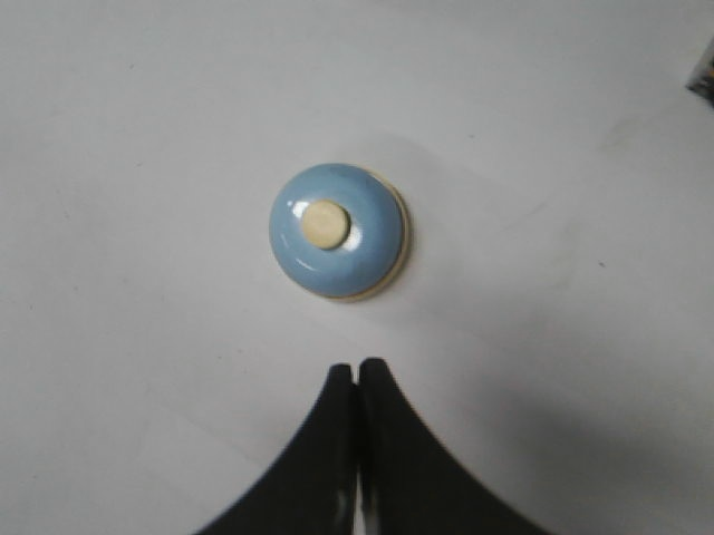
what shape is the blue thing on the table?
it's a rounded dome with a circular outline.
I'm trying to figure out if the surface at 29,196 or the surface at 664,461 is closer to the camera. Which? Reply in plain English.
Between the surface at 29,196 and the surface at 664,461, the one more in the foreground is the surface at 664,461.
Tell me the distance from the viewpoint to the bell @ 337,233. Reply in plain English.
In camera coordinates, the bell @ 337,233 has a depth of 233 mm.
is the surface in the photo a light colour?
yes, it's whitish
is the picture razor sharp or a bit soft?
a bit soft and blurry
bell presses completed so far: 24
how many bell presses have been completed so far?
24 bell presses have been completed so far.
